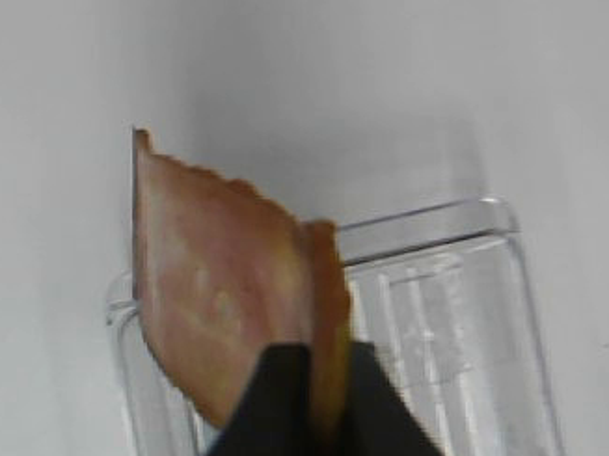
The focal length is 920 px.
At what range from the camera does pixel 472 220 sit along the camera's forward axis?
1.124ft

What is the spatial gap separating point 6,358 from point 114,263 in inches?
1.91

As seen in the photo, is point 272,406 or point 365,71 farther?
point 365,71

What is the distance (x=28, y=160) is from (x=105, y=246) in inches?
1.58

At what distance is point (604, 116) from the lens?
1.138 feet

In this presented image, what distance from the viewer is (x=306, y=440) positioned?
9.6 cm

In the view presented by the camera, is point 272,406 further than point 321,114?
No

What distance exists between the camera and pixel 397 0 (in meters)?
0.337

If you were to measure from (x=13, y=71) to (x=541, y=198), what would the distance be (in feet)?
0.648

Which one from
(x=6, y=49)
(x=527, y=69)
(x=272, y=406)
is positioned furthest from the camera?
(x=527, y=69)

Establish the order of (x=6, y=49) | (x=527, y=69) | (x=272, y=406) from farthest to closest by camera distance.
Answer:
(x=527, y=69)
(x=6, y=49)
(x=272, y=406)

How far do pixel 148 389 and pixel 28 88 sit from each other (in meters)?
0.114

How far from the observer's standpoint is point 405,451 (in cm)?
9.1

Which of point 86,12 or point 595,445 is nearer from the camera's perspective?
point 86,12

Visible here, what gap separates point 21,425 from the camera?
1.070ft

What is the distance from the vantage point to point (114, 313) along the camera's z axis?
12.94 inches

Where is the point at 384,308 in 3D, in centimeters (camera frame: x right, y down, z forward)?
(2.9, 2.9, 33.9)

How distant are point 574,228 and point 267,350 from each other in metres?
0.256

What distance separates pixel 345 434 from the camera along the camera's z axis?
0.095m

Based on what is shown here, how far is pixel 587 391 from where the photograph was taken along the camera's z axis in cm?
34.8

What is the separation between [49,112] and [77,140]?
14 mm

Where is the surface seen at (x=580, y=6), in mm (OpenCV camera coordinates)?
(105, -84, 344)

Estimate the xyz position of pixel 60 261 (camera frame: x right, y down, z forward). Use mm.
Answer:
(-86, 12, 326)
